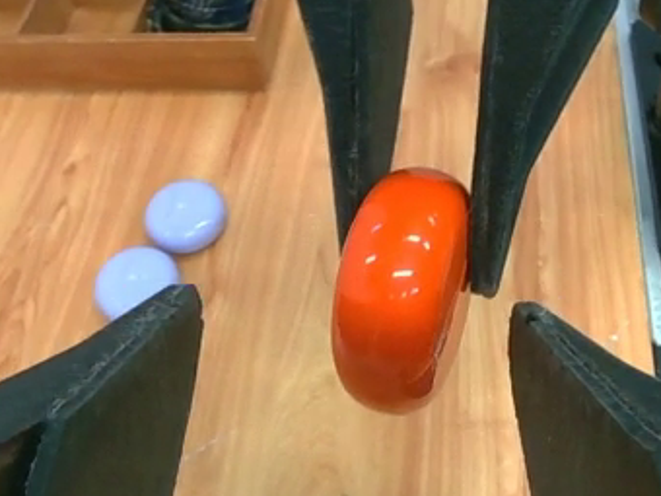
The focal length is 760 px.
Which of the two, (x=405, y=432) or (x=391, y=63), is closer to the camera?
(x=391, y=63)

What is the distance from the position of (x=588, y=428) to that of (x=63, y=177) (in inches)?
18.77

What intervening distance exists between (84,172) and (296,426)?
236 mm

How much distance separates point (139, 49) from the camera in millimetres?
517

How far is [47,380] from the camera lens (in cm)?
9.7

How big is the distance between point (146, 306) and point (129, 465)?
0.105 ft

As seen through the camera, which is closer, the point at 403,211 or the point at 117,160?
the point at 403,211

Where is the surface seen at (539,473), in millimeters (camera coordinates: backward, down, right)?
(-121, 36, 33)

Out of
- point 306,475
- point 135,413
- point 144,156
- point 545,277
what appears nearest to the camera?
point 135,413

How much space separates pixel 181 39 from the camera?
0.51 metres

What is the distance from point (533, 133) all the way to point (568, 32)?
2.0cm

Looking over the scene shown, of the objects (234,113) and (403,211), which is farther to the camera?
(234,113)

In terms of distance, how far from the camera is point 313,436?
0.40m

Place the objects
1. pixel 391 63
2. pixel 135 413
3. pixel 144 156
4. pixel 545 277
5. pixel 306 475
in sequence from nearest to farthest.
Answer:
pixel 135 413 → pixel 391 63 → pixel 306 475 → pixel 545 277 → pixel 144 156

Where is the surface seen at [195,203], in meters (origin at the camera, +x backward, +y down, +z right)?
(-0.465, -0.028, -0.082)

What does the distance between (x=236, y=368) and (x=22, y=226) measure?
183mm

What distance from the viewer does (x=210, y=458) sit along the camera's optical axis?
399mm

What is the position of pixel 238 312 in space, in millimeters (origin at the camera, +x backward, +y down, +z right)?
(-444, 37, -53)

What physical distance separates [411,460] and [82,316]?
0.21 metres

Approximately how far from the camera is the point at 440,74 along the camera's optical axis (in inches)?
20.83

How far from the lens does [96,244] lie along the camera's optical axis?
48.3 cm

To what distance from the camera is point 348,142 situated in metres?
0.15

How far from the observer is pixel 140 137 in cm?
52.9
